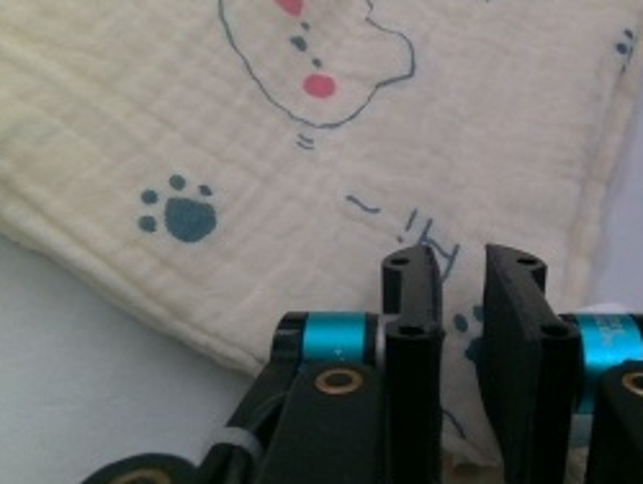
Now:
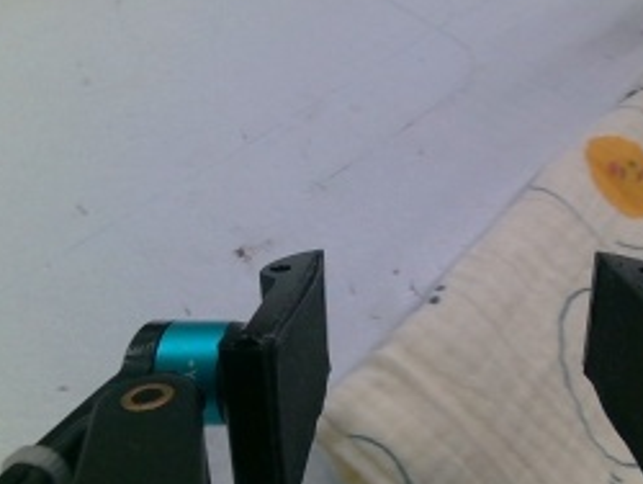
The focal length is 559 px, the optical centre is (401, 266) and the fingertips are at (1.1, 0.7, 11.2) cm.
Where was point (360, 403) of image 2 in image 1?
out of view
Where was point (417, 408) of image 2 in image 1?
out of view
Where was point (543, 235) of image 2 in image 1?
out of view
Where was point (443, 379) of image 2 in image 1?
[40, 45]
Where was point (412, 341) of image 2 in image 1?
out of view
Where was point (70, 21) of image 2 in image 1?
out of view
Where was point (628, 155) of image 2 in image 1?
out of view
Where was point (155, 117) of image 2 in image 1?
out of view
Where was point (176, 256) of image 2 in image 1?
out of view
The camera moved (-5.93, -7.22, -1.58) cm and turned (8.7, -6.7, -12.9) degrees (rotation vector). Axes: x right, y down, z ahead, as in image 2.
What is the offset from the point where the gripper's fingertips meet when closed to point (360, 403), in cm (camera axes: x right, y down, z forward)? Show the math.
In image 1: out of view, so can't triangulate
Depth by eye ≈ 14.3 cm
Right of the camera = (x - centre x) * depth / focal length = (360 - 401) * 14.3 / 559 = -1.0 cm
Down from the camera = (y - centre y) * depth / focal length = (403 - 266) * 14.3 / 559 = 3.5 cm
From the fingertips = (right, down, depth) - fingertips = (-1.0, 3.5, 14.3) - (1.1, 0.7, 11.2) = (-2.1, 2.8, 3.1) cm
Is that point where the fingertips would close? no
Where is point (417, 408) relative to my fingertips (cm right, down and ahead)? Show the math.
In image 1: out of view, so can't triangulate
Depth by eye ≈ 14.7 cm
Right of the camera = (x - centre x) * depth / focal length = (417 - 401) * 14.7 / 559 = 0.4 cm
Down from the camera = (y - centre y) * depth / focal length = (408 - 266) * 14.7 / 559 = 3.7 cm
From the fingertips = (right, down, depth) - fingertips = (0.4, 3.7, 14.7) - (1.1, 0.7, 11.2) = (-0.7, 3.0, 3.5) cm
Is that point where the fingertips would close? no
